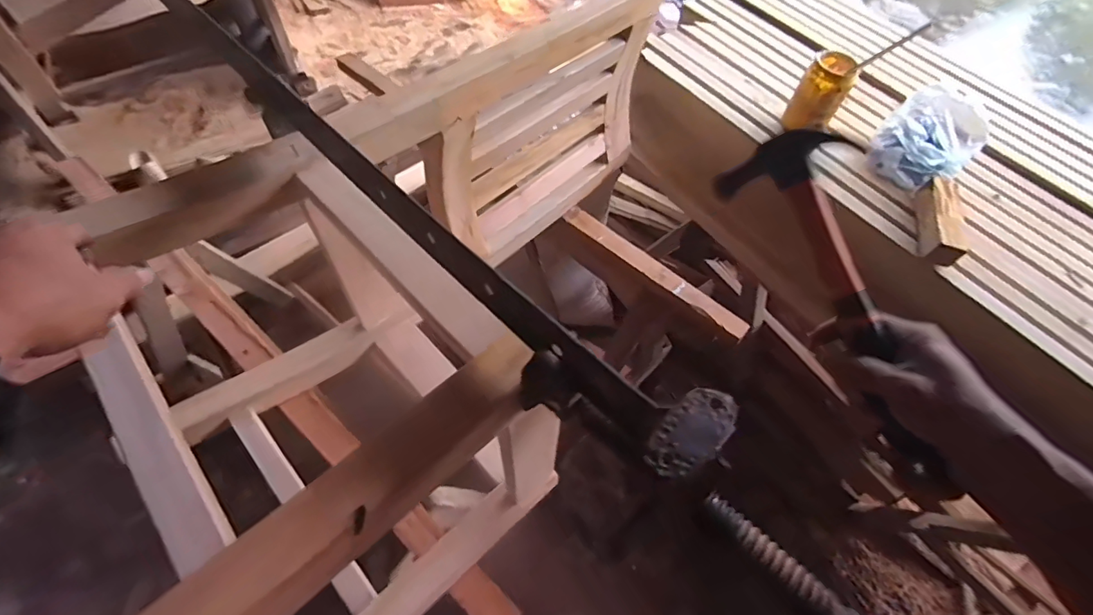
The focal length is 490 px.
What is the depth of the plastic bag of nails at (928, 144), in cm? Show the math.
Opposite edges: (886, 179), (971, 94)
Physical size across the view ≈ 24.1 cm
Apparent size = √((971 − 886)² + (179 − 94)²) = 120 px
Depth = focal length × physical size / apparent size = 490 × 24.1 / 120 = 98.4 cm
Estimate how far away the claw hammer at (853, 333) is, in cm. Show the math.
Opposite edges: (745, 159), (961, 497)
Physical size across the view ≈ 34.3 cm
Apparent size = √((961 − 745)² + (497 − 159)²) = 401 px
Depth = focal length × physical size / apparent size = 490 × 34.3 / 401 = 41.9 cm
